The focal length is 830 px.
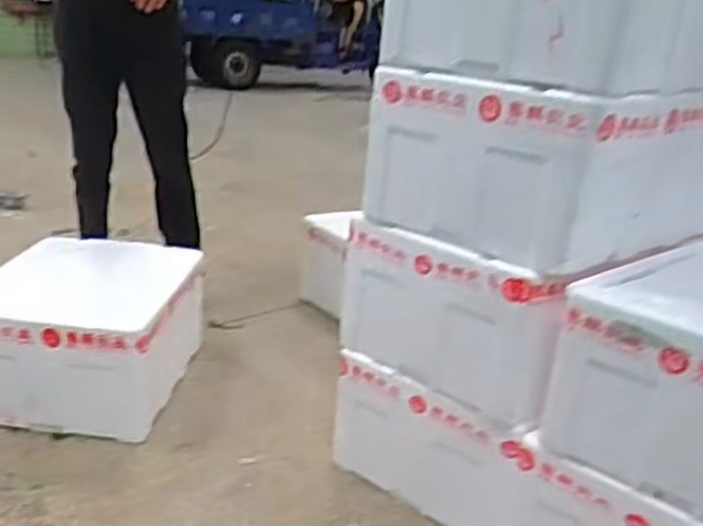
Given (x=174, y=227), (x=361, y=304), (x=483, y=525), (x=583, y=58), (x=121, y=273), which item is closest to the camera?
(x=583, y=58)

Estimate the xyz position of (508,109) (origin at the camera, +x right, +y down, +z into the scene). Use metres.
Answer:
(0.233, -0.225, 1.298)

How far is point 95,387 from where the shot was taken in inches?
64.27

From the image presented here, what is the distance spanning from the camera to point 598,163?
126.0cm

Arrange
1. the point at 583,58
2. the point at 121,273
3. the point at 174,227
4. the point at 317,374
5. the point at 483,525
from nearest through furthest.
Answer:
the point at 583,58
the point at 483,525
the point at 121,273
the point at 317,374
the point at 174,227

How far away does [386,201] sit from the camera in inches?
58.87

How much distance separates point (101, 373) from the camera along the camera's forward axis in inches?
64.09

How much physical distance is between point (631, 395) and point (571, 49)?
19.51 inches

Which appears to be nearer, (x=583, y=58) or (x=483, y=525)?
(x=583, y=58)

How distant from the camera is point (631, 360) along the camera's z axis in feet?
3.88

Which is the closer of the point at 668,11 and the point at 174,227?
the point at 668,11

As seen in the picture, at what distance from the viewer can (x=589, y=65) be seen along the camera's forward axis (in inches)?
47.71

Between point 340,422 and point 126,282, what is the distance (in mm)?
657

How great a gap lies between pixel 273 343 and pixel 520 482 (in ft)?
3.85

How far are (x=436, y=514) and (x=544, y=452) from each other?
30.7 cm

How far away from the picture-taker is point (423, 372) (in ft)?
4.89

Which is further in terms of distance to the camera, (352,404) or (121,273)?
(121,273)

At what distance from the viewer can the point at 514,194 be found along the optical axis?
1.30 metres

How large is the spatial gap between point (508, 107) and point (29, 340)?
101.2 centimetres

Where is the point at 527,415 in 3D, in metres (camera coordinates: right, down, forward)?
(0.280, 0.246, 1.325)

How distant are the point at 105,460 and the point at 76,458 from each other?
0.06 metres

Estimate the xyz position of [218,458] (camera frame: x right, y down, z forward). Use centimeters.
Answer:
(-27.3, 40.1, 164.7)

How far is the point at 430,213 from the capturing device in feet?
4.68
